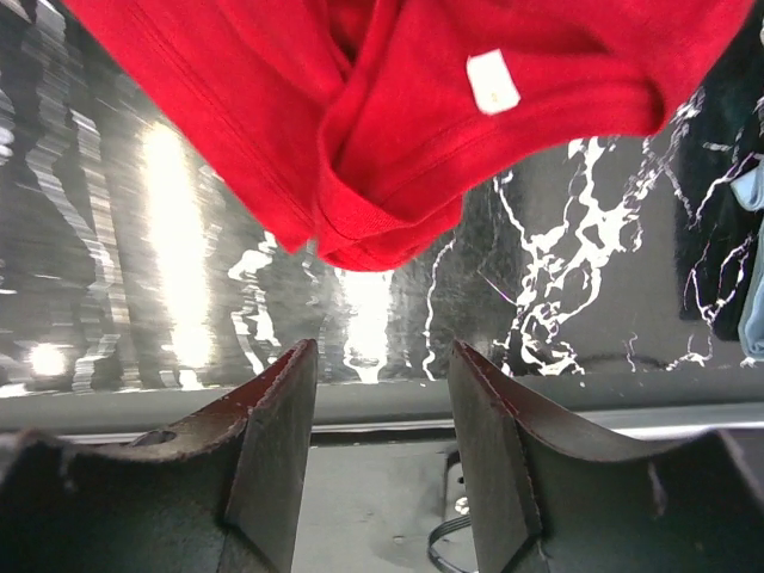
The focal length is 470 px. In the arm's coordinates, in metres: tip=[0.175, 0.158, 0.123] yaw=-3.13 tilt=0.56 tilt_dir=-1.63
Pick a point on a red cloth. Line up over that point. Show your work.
Red cloth: pixel (332, 112)
Going straight down, the gripper lands at: (374, 263)
Error right in the picture ~ -0.018 m
Error up in the picture ~ 0.076 m
Picture right, in the arm's axes = (cos(yaw), sin(yaw)) = (cos(-3.13), sin(-3.13)) = (-1.000, -0.012)
Picture up, in the arm's axes = (-sin(yaw), cos(yaw)) = (0.012, -1.000)
Move = error right * picture right + error up * picture up = -0.018 * (-1.000, -0.012) + 0.076 * (0.012, -1.000) = (0.019, -0.076) m
New position = tip + move = (0.175, 0.158) + (0.019, -0.076) = (0.194, 0.082) m
Length of the move = sqrt(0.019**2 + (-0.076)**2) = 0.078 m
Lined up before moving (within 0.02 m)? 0.078 >= 0.02, so no
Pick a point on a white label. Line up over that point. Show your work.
White label: pixel (494, 90)
Going straight down, the gripper lands at: (374, 263)
Error right in the picture ~ 0.057 m
Error up in the picture ~ 0.087 m
Picture right, in the arm's axes = (cos(yaw), sin(yaw)) = (cos(-3.13), sin(-3.13)) = (-1.000, -0.012)
Picture up, in the arm's axes = (-sin(yaw), cos(yaw)) = (0.012, -1.000)
Move = error right * picture right + error up * picture up = 0.057 * (-1.000, -0.012) + 0.087 * (0.012, -1.000) = (-0.056, -0.088) m
New position = tip + move = (0.175, 0.158) + (-0.056, -0.088) = (0.119, 0.070) m
Length of the move = sqrt((-0.056)**2 + (-0.088)**2) = 0.104 m
Lined up before moving (within 0.02 m)? 0.104 >= 0.02, so no
